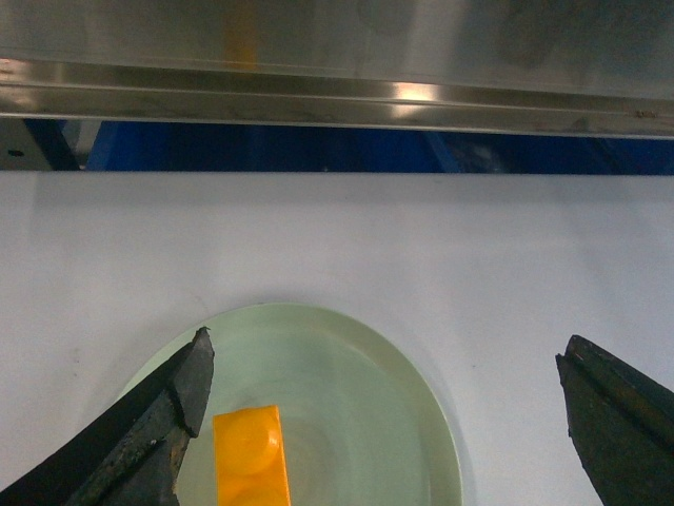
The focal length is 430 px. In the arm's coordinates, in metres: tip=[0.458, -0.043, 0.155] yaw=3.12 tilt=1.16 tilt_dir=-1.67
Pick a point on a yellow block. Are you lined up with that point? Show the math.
Yellow block: at (251, 477)
Going straight down, the gripper lands at: (320, 473)
Error right in the image: about -0.033 m
Error up in the image: about -0.012 m
Image right, in the arm's axes = (cos(yaw), sin(yaw)) = (cos(3.12), sin(3.12)) = (-1.000, 0.022)
Image up, in the arm's axes = (-sin(yaw), cos(yaw)) = (-0.022, -1.000)
Move = error right * image right + error up * image up = -0.033 * (-1.000, 0.022) + (-0.012) * (-0.022, -1.000) = (0.033, 0.011) m
Target = tip + move = (0.458, -0.043) + (0.033, 0.011) = (0.491, -0.032) m
Length of the move = sqrt(0.033^2 + 0.011^2) = 0.035 m
Lined up (within 0.02 m)? 0.035 >= 0.02, so no
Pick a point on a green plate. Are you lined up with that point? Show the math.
Green plate: at (369, 436)
Going straight down, the gripper lands at: (320, 473)
Error right in the image: about 0.027 m
Error up in the image: about 0.019 m
Image right, in the arm's axes = (cos(yaw), sin(yaw)) = (cos(3.12), sin(3.12)) = (-1.000, 0.022)
Image up, in the arm's axes = (-sin(yaw), cos(yaw)) = (-0.022, -1.000)
Move = error right * image right + error up * image up = 0.027 * (-1.000, 0.022) + 0.019 * (-0.022, -1.000) = (-0.027, -0.018) m
Target = tip + move = (0.458, -0.043) + (-0.027, -0.018) = (0.431, -0.061) m
Length of the move = sqrt((-0.027)^2 + (-0.018)^2) = 0.032 m
Lined up (within 0.02 m)? 0.032 >= 0.02, so no
